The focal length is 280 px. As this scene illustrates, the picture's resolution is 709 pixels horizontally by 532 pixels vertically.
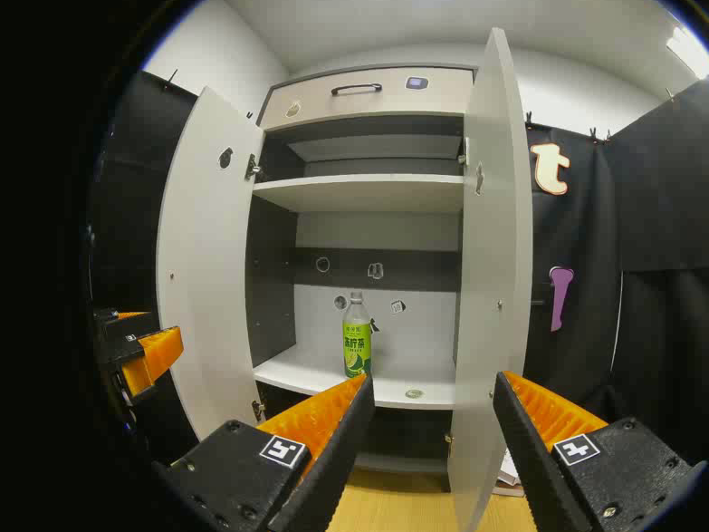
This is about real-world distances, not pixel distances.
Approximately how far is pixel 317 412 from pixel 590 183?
126.8 cm

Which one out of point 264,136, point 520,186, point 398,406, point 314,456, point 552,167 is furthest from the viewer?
point 552,167

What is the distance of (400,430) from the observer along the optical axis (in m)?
0.54

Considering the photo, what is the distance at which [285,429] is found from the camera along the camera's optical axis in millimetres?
90

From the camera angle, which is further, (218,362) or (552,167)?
(552,167)

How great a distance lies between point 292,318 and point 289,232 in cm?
26.2

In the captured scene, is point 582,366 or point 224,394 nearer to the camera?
point 224,394

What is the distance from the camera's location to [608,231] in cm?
72.4

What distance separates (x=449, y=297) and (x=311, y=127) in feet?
1.92

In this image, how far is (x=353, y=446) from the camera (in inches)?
3.84

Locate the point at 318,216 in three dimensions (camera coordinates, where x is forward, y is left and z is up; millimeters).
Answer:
(748, 106, 155)

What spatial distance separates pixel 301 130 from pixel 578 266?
1.07m

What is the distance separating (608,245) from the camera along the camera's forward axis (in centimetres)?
72.3

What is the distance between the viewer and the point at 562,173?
2.666 feet

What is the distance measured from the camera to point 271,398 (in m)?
0.57

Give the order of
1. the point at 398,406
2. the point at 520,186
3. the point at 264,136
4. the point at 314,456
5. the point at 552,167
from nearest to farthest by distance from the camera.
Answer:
1. the point at 314,456
2. the point at 520,186
3. the point at 398,406
4. the point at 264,136
5. the point at 552,167

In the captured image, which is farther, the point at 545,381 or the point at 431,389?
the point at 545,381

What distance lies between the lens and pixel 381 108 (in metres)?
0.46

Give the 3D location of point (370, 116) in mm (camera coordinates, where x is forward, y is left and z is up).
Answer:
(490, -8, 355)

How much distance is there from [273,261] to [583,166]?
1247mm

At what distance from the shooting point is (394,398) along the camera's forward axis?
433 millimetres

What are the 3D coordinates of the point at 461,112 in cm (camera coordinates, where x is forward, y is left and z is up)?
(41.4, -17.6, 34.1)

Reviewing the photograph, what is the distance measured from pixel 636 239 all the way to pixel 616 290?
260mm
